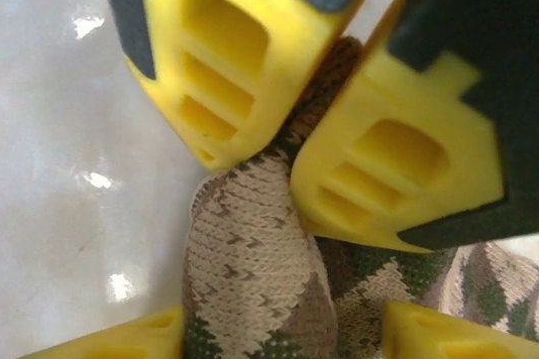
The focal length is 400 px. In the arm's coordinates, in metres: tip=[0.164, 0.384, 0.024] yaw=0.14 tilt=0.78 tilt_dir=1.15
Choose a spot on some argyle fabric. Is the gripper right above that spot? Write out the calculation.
Argyle fabric: pixel (283, 303)
Going straight down, the gripper lands at: (295, 321)
Gap right in the picture ≈ -0.013 m
Gap up in the picture ≈ 0.007 m
Picture right, in the arm's axes = (cos(yaw), sin(yaw)) = (cos(0.14), sin(0.14)) = (0.990, 0.140)
Picture up, in the arm's axes = (-sin(yaw), cos(yaw)) = (-0.140, 0.990)
Move = gap right × picture right + gap up × picture up = -0.013 × (0.990, 0.140) + 0.007 × (-0.140, 0.990) = (-0.014, 0.005) m
Goal = tip + move = (0.164, 0.384) + (-0.014, 0.005) = (0.150, 0.389) m
Distance to move = √((-0.014)² + 0.005²) = 0.015 m
Lined up (within 0.02 m)? 0.015 < 0.02, so yes
